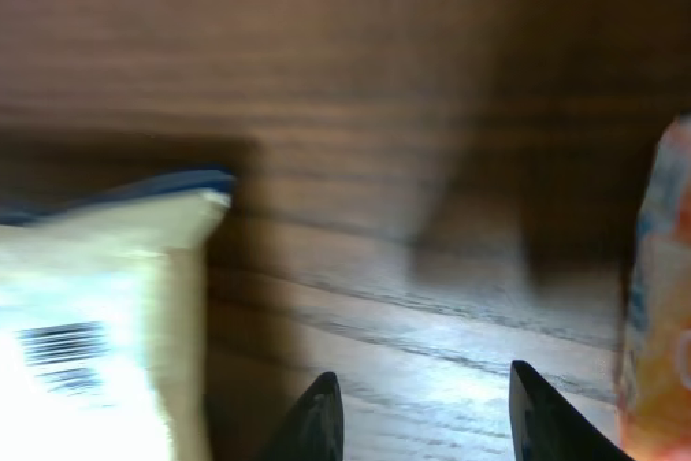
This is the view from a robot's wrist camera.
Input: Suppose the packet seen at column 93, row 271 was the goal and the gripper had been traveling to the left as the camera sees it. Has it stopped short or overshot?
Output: Stopped short
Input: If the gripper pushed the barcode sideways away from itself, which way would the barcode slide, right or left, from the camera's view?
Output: Left
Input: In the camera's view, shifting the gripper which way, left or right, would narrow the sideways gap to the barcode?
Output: Left
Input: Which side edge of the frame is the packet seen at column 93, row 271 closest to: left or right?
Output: Left
